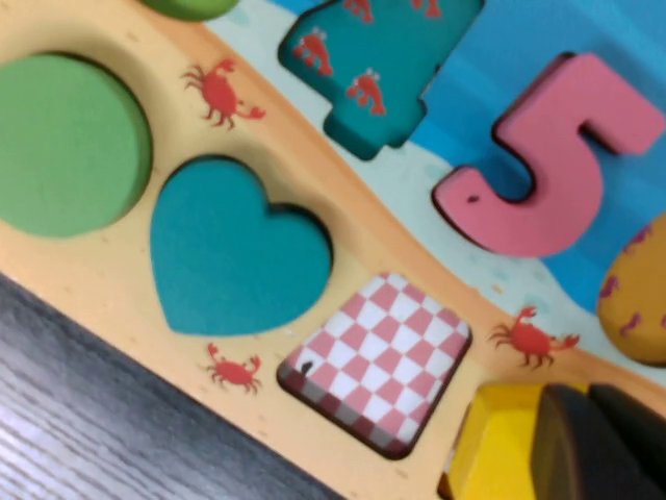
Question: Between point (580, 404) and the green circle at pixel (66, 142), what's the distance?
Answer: about 10.0 centimetres

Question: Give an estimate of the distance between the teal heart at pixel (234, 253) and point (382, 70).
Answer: about 4.6 centimetres

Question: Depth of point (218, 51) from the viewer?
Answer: about 11.9 centimetres

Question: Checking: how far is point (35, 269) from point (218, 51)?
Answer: about 5.7 centimetres

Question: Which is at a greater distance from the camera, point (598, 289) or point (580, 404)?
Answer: point (598, 289)

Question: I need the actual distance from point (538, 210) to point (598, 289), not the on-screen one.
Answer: about 2.3 centimetres

